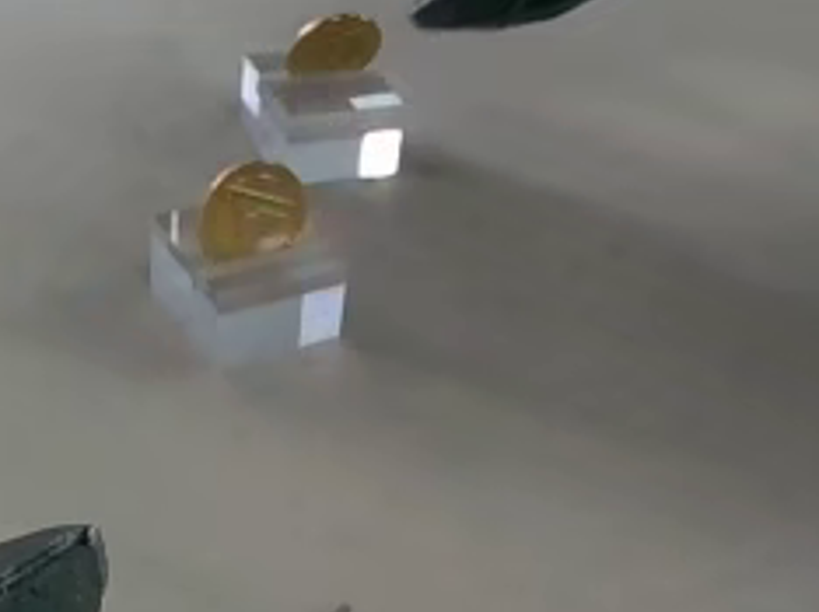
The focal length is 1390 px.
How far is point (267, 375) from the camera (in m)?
0.265
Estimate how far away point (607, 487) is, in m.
0.255
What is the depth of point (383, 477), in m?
0.249
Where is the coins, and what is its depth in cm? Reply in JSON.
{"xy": [257, 201], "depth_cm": 26.2}
